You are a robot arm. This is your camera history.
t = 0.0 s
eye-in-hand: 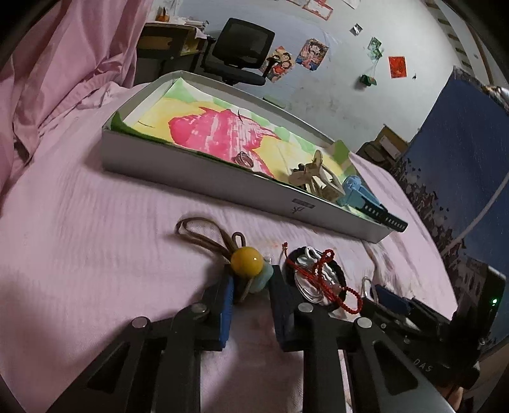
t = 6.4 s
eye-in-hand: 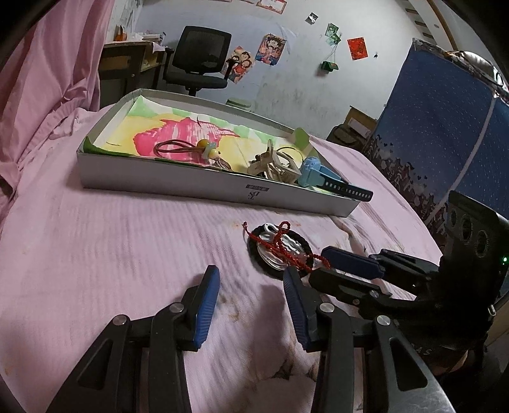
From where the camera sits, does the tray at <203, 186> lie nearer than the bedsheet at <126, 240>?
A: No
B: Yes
A

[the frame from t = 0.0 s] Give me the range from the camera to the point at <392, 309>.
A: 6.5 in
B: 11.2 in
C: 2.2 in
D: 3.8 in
A

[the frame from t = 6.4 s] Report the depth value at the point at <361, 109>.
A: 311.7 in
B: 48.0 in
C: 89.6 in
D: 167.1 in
C

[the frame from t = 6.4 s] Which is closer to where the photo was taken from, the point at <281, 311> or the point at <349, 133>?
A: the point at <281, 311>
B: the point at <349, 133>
A

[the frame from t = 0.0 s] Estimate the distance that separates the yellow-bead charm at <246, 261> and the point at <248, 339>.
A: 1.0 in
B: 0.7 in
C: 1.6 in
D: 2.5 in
C

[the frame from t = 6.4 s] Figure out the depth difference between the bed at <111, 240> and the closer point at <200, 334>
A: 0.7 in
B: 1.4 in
B

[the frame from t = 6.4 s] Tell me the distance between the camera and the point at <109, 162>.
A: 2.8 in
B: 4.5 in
B

